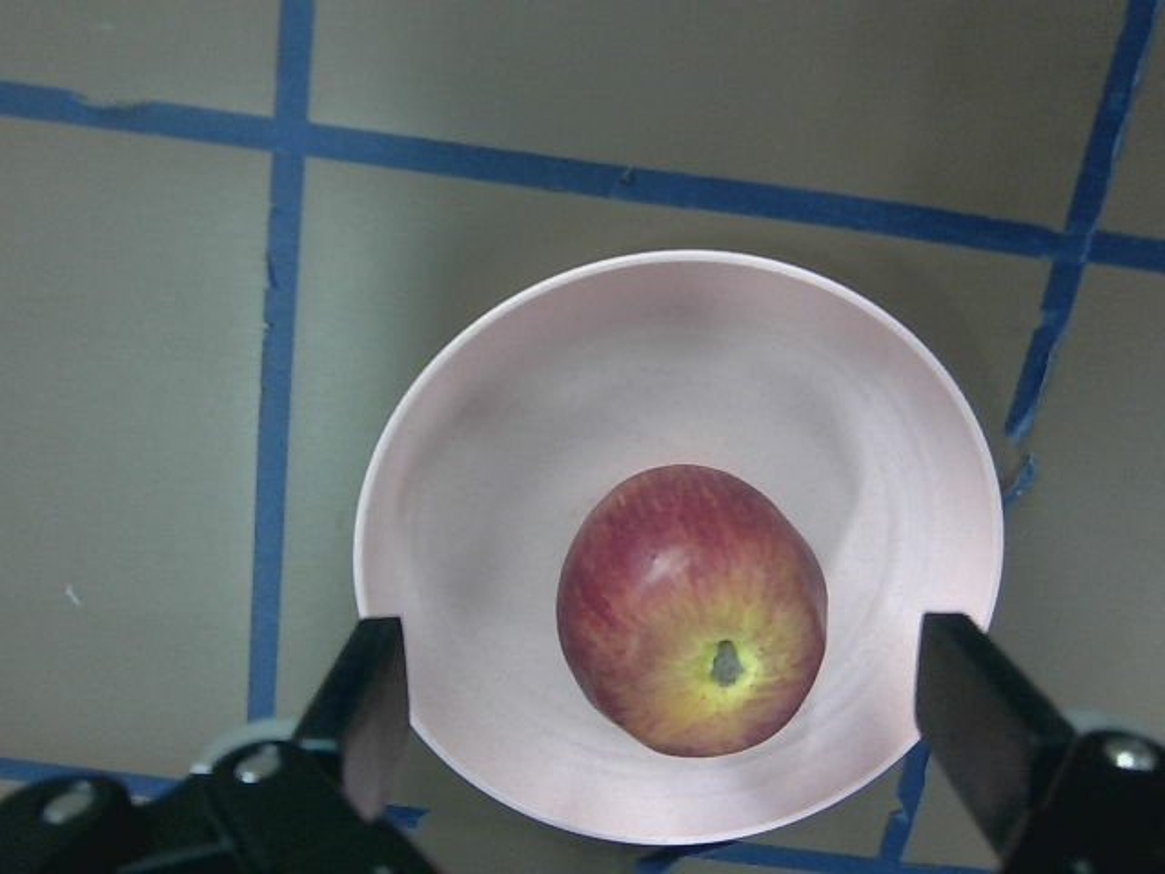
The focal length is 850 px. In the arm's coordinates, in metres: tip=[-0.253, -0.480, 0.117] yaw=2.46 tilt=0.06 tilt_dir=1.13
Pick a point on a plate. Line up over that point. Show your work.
Plate: at (741, 365)
Going straight down, the gripper lands at: (641, 505)
Gap right in the image ≈ 0.032 m
Gap up in the image ≈ 0.030 m
Image right, in the arm's axes = (cos(yaw), sin(yaw)) = (cos(2.46), sin(2.46)) = (-0.777, 0.630)
Image up, in the arm's axes = (-sin(yaw), cos(yaw)) = (-0.630, -0.777)
Move = gap right * image right + gap up * image up = 0.032 * (-0.777, 0.630) + 0.030 * (-0.630, -0.777) = (-0.044, -0.003) m
Target = tip + move = (-0.253, -0.480) + (-0.044, -0.003) = (-0.297, -0.483) m
Length of the move = sqrt((-0.044)^2 + (-0.003)^2) = 0.044 m
Lined up to begin with (within 0.02 m)? 0.044 >= 0.02, so no
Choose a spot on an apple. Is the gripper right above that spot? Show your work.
Apple: at (688, 583)
Going straight down, the gripper lands at: (641, 505)
Gap right in the image ≈ 0.010 m
Gap up in the image ≈ -0.012 m
Image right, in the arm's axes = (cos(yaw), sin(yaw)) = (cos(2.46), sin(2.46)) = (-0.777, 0.630)
Image up, in the arm's axes = (-sin(yaw), cos(yaw)) = (-0.630, -0.777)
Move = gap right * image right + gap up * image up = 0.010 * (-0.777, 0.630) + (-0.012) * (-0.630, -0.777) = (0.000, 0.016) m
Target = tip + move = (-0.253, -0.480) + (0.000, 0.016) = (-0.253, -0.464) m
Length of the move = sqrt(0.000^2 + 0.016^2) = 0.016 m
Lined up (within 0.02 m)? 0.016 < 0.02, so yes
